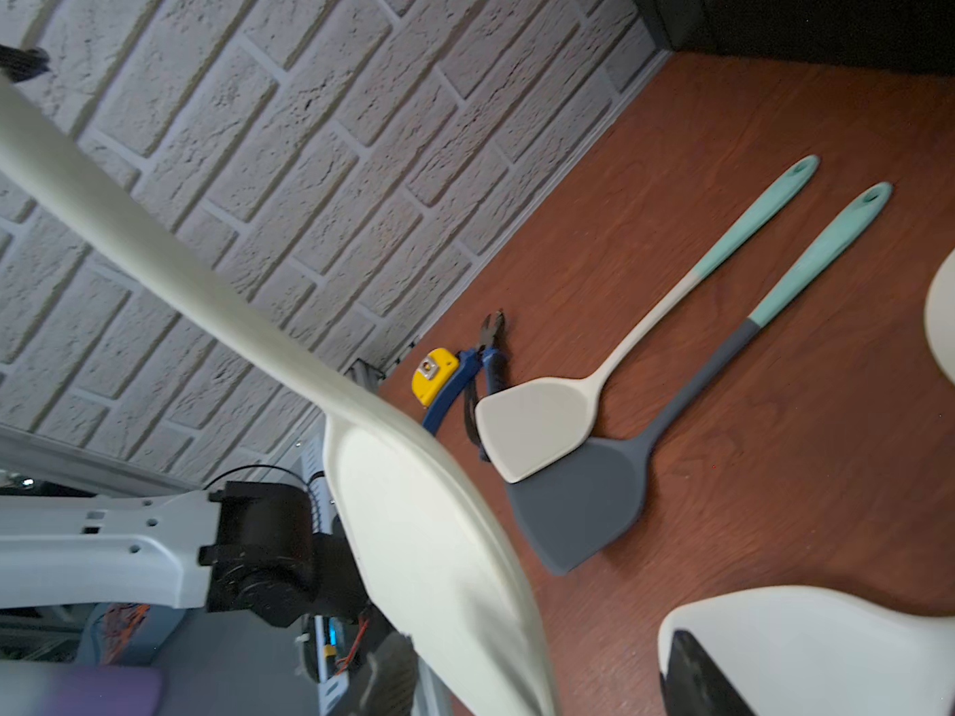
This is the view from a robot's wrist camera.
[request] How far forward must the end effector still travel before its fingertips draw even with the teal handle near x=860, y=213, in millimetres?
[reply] 247 millimetres from the fingertips.
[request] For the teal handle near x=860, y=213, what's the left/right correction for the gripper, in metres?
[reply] Around 0.200 metres to the right.
